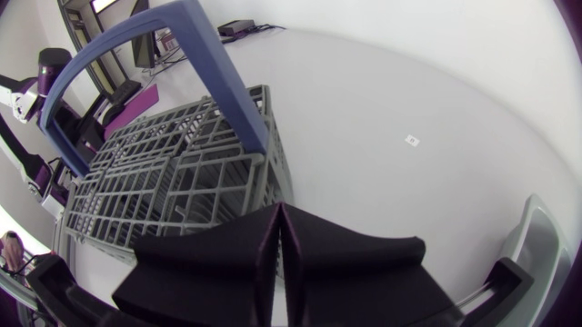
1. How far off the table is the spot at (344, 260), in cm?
15.7
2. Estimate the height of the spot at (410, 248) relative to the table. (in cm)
15.3
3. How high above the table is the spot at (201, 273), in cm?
16.1
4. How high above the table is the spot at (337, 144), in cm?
0.0
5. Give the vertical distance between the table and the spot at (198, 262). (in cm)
16.4
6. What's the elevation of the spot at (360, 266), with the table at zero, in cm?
15.5
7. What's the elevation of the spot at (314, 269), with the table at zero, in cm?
15.7
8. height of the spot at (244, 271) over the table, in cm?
16.0
